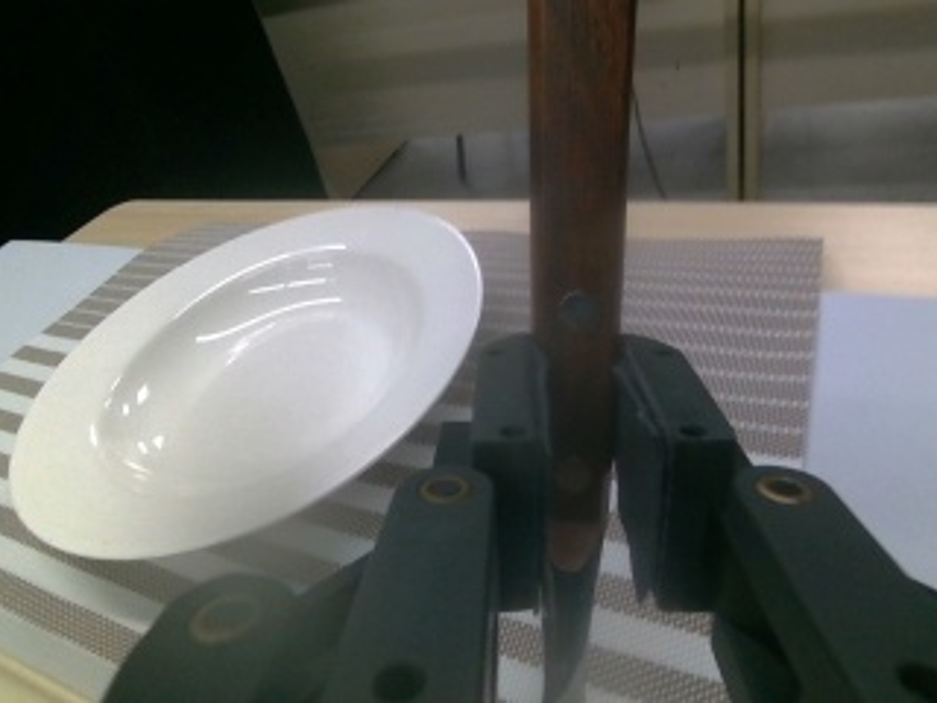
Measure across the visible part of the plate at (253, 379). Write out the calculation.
Actual size ~ 20.0 cm
Edge pixels: (20, 510), (473, 258)
Apparent size = sqrt((473 - 20)**2 + (510 - 258)**2) = 518 px
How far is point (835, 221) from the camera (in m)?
0.334
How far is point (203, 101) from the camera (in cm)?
108.3
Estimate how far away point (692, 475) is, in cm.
7.1
